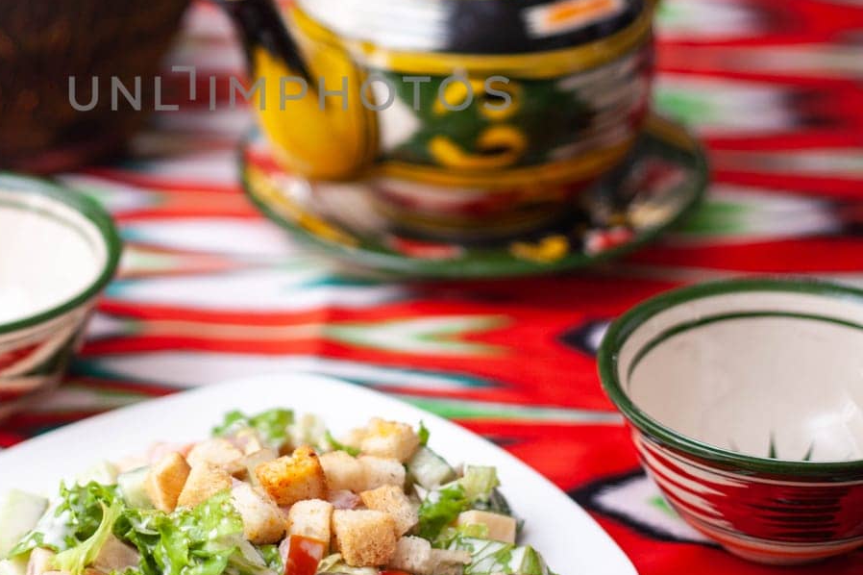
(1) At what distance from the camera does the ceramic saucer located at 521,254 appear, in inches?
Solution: Its depth is about 37.8 inches.
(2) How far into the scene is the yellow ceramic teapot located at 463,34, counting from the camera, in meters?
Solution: The yellow ceramic teapot located at 463,34 sits about 0.936 meters away.
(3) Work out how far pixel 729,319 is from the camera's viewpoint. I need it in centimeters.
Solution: It's 86.1 centimeters away.
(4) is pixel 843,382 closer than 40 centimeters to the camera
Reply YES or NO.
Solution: NO
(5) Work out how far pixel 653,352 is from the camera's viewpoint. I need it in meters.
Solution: About 0.848 meters from the camera.
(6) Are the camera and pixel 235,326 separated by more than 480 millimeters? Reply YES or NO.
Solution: YES
